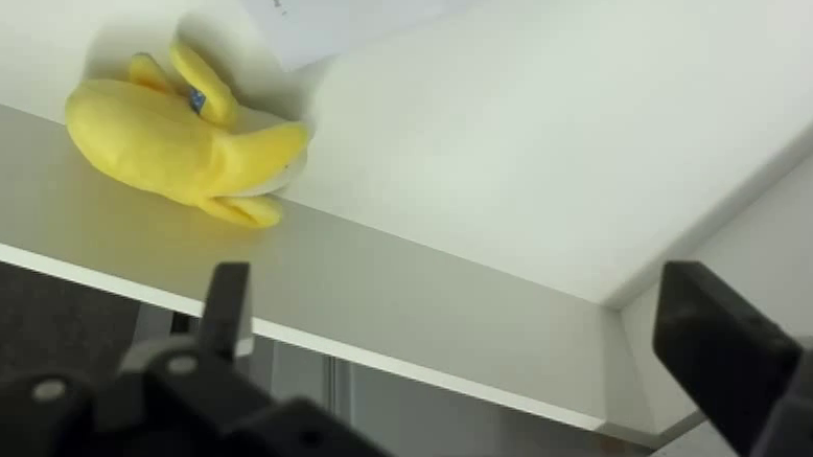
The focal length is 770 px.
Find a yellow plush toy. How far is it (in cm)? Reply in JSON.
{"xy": [203, 151], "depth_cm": 39.4}
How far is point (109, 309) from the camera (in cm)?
167.8
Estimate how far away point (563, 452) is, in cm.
49.1
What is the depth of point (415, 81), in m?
0.404
